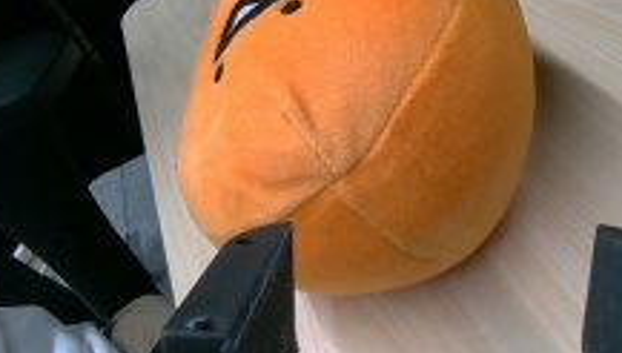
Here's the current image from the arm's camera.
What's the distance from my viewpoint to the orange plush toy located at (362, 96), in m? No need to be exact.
The depth is 0.15 meters.
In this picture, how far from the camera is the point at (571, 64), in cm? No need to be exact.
24 centimeters, roughly.
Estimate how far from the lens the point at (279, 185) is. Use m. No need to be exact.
Approximately 0.16 meters.
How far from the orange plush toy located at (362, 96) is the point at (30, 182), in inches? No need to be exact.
I get 16 inches.
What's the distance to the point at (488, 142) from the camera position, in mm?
The camera is 166 millimeters from the point at (488, 142).
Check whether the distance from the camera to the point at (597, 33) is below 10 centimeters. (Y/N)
N
